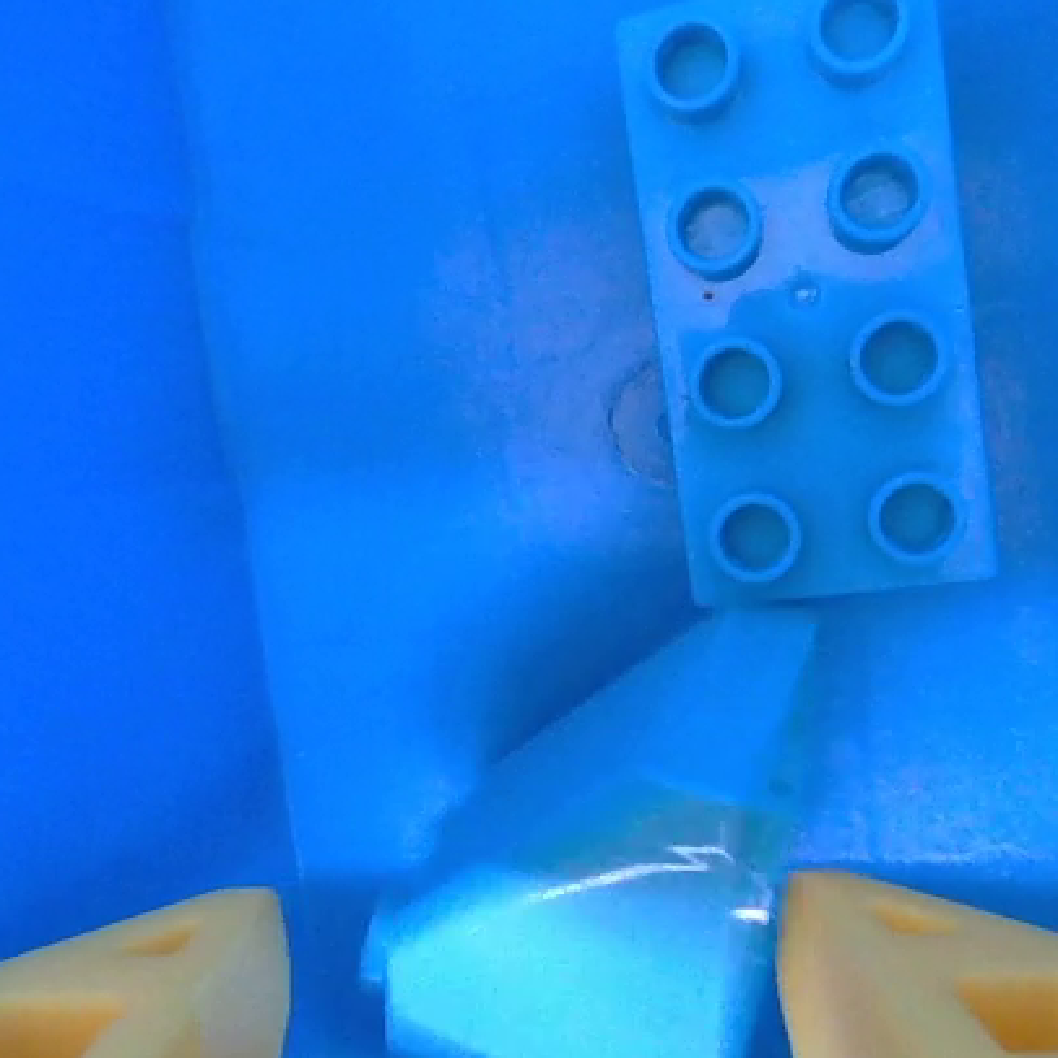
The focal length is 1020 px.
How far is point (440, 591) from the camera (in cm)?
14.0
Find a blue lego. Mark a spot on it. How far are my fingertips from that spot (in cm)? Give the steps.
Where the fingertips would meet: pixel (532, 926), depth: about 9.3 cm
Blue lego: pixel (786, 100), depth: about 10.3 cm
Forward = object depth - fingertip depth = 10.3 - 9.3 = 1.0 cm
Right of the fingertips: about 2.6 cm
Down from the fingertips: about -8.1 cm
Straight-line distance = sqrt(forward^2 + right^2 + down^2) = sqrt(1.0^2 + 2.6^2 + (-8.1)^2) = 8.6 cm
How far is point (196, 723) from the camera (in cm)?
13.1
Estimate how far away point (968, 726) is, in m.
0.124
